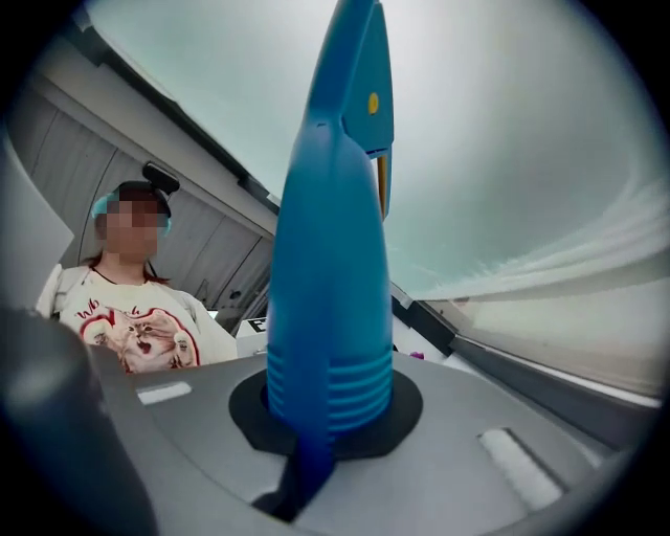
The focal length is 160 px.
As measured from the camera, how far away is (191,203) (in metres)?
1.327

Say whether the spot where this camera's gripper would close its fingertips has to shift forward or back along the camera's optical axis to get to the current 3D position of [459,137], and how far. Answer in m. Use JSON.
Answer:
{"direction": "back", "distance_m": 0.022}

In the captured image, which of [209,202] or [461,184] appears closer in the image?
[461,184]

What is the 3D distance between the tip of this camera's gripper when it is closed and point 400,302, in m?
0.792

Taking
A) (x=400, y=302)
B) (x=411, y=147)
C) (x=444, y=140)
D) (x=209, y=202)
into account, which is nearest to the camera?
(x=444, y=140)

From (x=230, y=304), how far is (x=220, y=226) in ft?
5.954

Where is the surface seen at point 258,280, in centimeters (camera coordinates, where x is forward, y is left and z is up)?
(313.3, 156.0, -39.6)

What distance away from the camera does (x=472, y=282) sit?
226 millimetres

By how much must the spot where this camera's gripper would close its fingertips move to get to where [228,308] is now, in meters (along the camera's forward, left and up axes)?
(2.746, 2.128, -0.920)

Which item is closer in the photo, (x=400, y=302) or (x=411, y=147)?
(x=411, y=147)

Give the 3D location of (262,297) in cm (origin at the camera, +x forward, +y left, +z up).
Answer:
(296.1, 139.7, -73.1)

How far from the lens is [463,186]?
0.121 meters

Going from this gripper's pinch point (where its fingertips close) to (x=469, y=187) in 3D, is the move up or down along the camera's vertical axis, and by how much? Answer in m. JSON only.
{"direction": "up", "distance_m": 0.124}

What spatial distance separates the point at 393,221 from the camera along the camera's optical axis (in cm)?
29.5

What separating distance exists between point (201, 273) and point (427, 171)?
2.722m

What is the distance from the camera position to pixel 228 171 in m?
1.260

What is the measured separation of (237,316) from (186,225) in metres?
2.208

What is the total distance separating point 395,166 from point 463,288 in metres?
0.281

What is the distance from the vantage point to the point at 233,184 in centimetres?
139.6

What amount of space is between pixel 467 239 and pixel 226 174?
1827 millimetres

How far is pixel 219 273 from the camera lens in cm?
222.0

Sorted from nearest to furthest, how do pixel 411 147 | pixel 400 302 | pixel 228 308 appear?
pixel 411 147 < pixel 400 302 < pixel 228 308

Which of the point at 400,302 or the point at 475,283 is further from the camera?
the point at 400,302

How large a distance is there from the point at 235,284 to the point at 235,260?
1.911 ft

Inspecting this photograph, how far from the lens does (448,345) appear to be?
0.668 metres

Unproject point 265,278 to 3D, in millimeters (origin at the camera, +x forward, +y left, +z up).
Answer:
(3282, 1458, -388)

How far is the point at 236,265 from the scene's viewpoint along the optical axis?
2416mm
